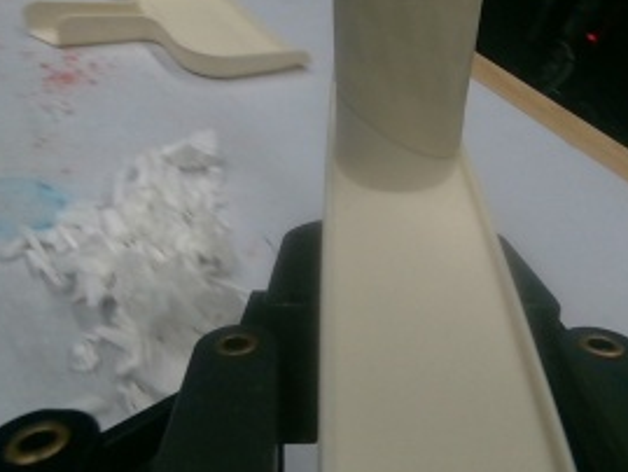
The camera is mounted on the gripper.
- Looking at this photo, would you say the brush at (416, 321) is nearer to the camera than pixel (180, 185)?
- yes
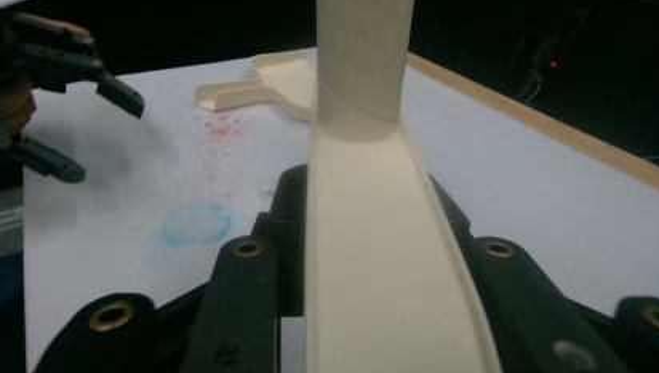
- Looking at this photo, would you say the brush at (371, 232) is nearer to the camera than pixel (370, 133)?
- yes
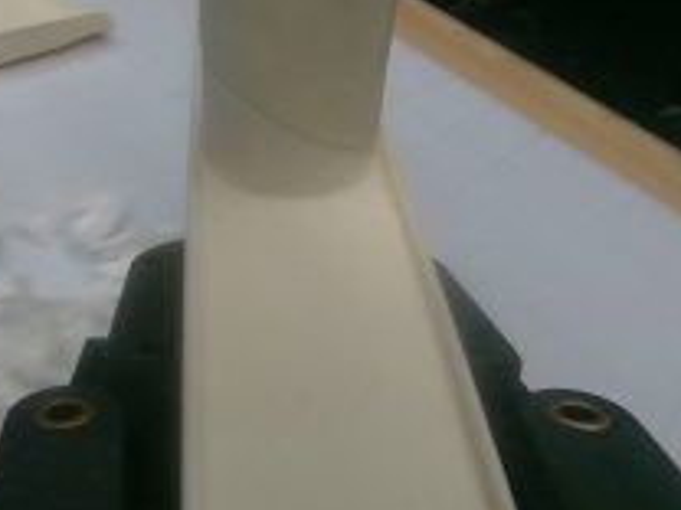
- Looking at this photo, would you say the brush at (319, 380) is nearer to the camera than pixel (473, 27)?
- yes
